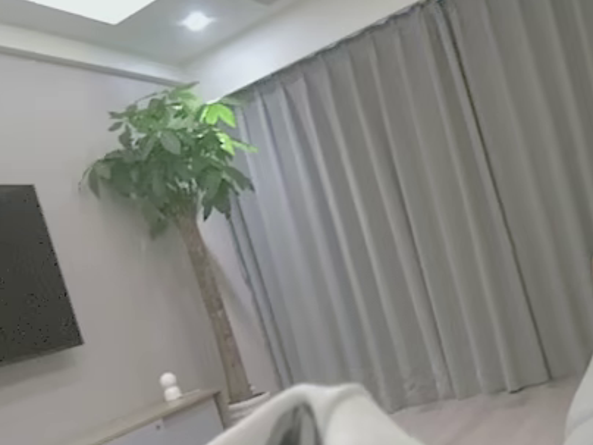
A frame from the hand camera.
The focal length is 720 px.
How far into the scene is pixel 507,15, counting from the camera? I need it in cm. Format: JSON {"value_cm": 384.4}
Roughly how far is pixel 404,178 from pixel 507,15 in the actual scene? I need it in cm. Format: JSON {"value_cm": 93.9}
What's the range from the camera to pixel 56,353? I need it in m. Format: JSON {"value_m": 3.013}
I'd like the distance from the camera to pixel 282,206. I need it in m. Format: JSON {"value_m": 4.411}
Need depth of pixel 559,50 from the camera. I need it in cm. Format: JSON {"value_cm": 371.6}
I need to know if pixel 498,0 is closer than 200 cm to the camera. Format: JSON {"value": false}
